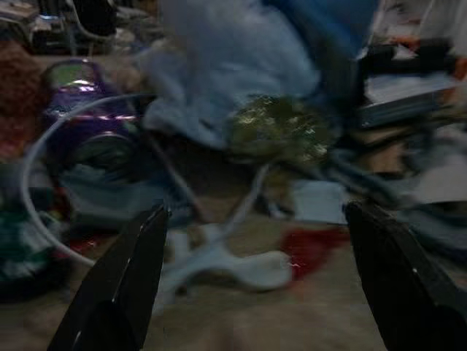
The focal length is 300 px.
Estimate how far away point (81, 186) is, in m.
0.23
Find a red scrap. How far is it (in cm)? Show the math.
Location: (310, 245)
Endpoints: (304, 228), (324, 263)
Apparent size = √((324 - 304)² + (263 - 228)²) = 40 px
Real size ≈ 3.2 cm
Depth = focal length × real size / apparent size = 300 × 3.2 / 40 = 24.0 cm
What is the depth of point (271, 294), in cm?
18.9
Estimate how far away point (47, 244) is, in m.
0.18
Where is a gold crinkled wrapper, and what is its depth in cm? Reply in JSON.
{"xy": [281, 128], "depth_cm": 25.3}
